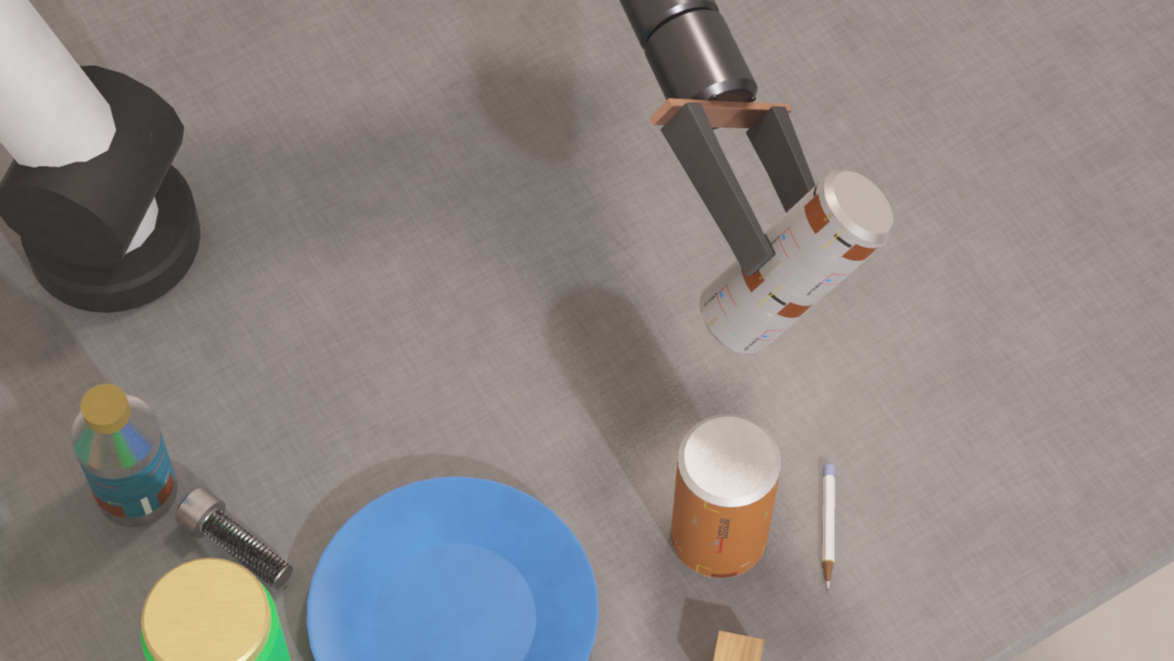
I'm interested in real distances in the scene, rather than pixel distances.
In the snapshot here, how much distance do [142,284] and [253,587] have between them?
0.323m

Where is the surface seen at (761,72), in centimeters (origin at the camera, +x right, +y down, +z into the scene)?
(13.5, -19.8, 174.7)

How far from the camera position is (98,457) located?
1.474 meters

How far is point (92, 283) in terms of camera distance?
1.609 meters

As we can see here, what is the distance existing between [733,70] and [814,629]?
382mm

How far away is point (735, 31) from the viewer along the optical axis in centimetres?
176.6

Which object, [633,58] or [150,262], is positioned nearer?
[150,262]

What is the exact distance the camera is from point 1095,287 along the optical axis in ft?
5.428

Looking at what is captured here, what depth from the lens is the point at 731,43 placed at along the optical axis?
1433 millimetres

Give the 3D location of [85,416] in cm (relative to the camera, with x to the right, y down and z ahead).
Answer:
(-32.1, 5.5, 145.3)

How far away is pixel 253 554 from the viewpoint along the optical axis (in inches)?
59.86

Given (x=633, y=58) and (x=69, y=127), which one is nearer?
(x=69, y=127)

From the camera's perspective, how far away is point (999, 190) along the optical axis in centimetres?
169.5

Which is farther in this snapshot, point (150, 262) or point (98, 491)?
point (150, 262)

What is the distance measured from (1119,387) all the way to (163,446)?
66.9 cm

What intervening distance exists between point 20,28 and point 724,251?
52.9 centimetres

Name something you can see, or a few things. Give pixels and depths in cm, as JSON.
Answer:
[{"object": "bottle", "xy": [123, 456], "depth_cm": 147.5}]

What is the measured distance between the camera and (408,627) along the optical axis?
1.515 metres
